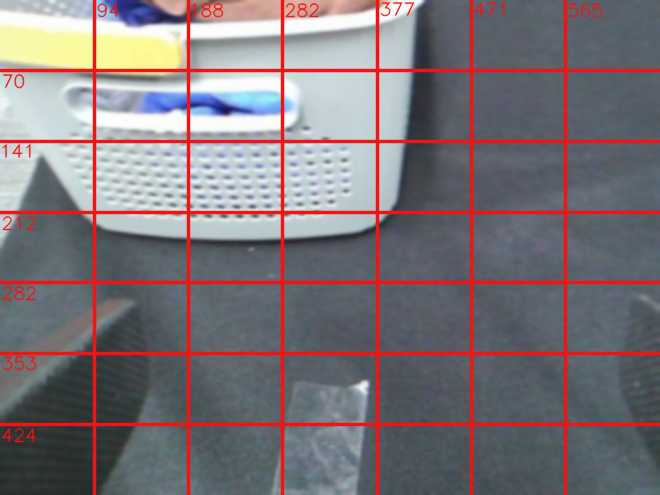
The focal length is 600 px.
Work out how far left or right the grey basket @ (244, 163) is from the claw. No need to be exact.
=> 81 millimetres to the left
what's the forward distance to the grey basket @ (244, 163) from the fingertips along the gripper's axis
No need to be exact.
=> ~237 millimetres
